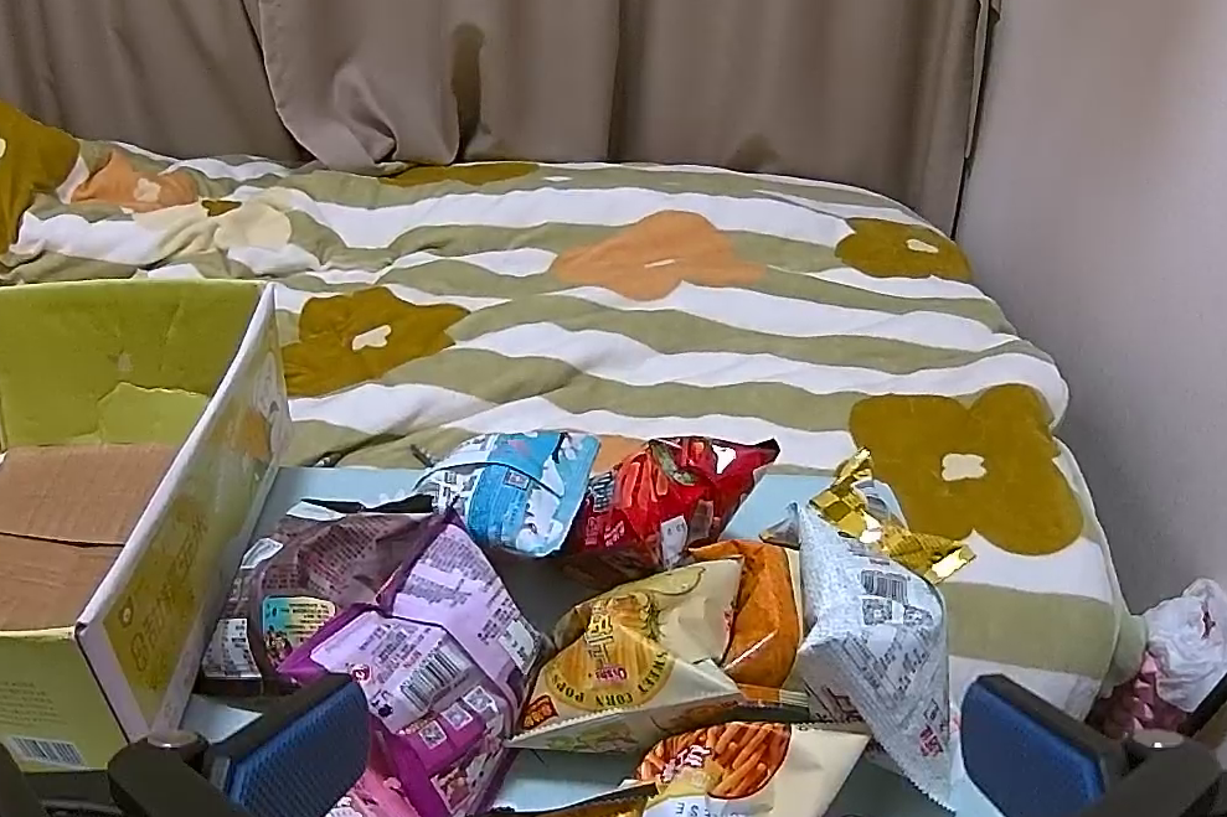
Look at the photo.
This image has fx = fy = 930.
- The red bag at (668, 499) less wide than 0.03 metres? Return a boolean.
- false
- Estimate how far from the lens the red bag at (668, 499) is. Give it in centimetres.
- 49.4 centimetres
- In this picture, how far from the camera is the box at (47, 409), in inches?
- 21.9 inches
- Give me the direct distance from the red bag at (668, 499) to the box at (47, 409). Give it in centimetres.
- 45.2 centimetres
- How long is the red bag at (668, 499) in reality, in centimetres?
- 12.4 centimetres
